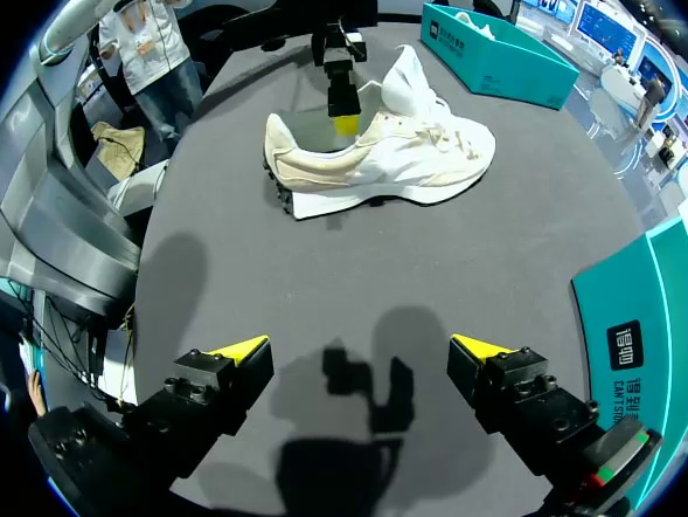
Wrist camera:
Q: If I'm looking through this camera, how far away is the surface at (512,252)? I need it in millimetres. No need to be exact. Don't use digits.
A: two hundred fifty-one millimetres
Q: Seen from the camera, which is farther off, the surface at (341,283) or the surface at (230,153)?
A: the surface at (230,153)
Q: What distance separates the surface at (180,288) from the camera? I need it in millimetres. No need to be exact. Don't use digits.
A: two hundred sixty-nine millimetres
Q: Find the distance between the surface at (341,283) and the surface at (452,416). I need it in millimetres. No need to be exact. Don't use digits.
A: one hundred eighty-three millimetres
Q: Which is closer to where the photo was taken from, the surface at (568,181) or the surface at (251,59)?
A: the surface at (568,181)
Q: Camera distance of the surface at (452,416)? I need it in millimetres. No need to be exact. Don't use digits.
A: one hundred ninety-three millimetres
